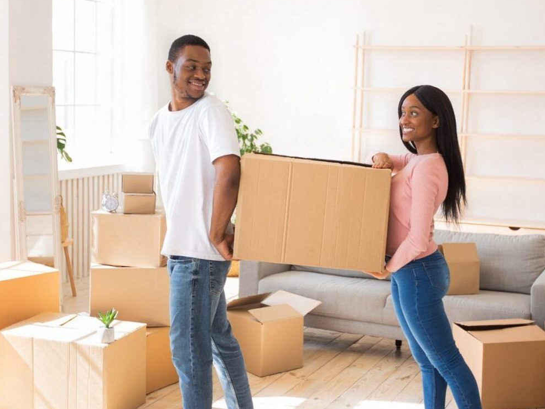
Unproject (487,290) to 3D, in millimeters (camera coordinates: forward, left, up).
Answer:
(4013, -1169, -469)

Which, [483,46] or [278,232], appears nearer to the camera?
[278,232]

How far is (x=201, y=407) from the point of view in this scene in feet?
7.96

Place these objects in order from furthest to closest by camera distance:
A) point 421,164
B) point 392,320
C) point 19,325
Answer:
point 392,320
point 19,325
point 421,164

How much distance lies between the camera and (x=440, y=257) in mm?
2335

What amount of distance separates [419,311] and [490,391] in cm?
115

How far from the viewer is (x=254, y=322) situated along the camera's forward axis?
3.65m

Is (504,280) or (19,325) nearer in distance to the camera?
(19,325)

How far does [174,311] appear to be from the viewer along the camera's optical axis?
7.67ft

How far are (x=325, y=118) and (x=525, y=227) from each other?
1988mm

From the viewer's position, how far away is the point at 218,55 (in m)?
6.98

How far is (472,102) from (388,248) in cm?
414

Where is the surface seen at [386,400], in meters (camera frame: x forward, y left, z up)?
(3.35, -0.52, -0.89)

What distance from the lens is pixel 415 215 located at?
2.21 m

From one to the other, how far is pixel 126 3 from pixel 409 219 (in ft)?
16.2

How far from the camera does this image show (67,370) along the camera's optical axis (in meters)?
3.03

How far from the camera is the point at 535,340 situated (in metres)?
3.20

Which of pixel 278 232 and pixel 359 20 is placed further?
pixel 359 20

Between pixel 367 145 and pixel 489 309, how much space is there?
9.94 feet

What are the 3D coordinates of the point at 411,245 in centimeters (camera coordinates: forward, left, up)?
(221, -41, -12)

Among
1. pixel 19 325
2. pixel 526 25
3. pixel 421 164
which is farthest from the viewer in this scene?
pixel 526 25

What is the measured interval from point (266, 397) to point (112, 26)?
4.15 metres

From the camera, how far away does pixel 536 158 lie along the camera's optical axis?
598 cm
